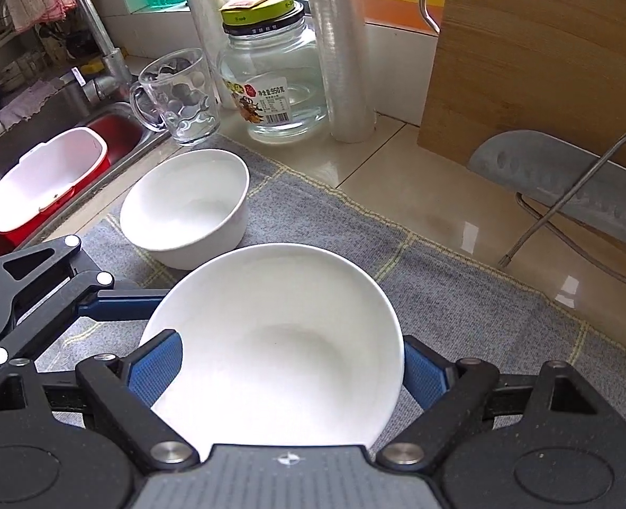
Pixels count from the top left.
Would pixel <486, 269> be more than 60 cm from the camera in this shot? No
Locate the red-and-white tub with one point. <48, 180>
